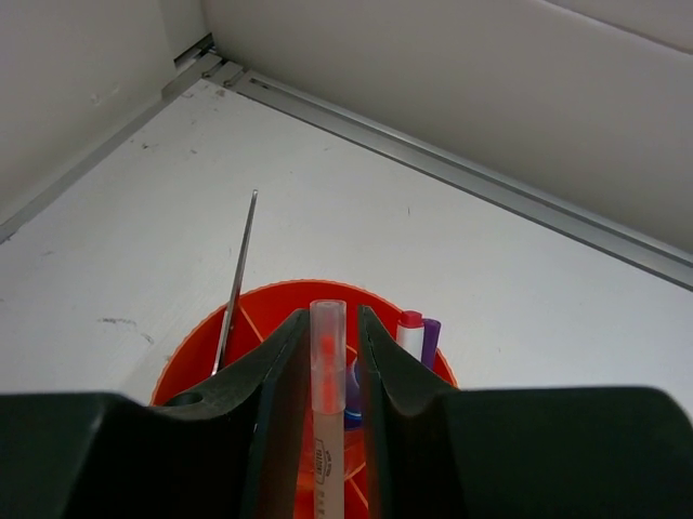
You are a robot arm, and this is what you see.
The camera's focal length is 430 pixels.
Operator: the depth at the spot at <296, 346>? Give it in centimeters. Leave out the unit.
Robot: 12.0
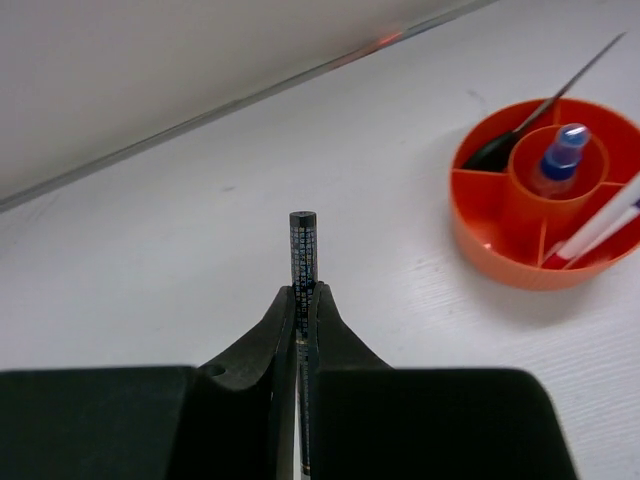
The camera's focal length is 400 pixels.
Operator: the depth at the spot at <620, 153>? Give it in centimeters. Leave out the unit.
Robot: 30.8
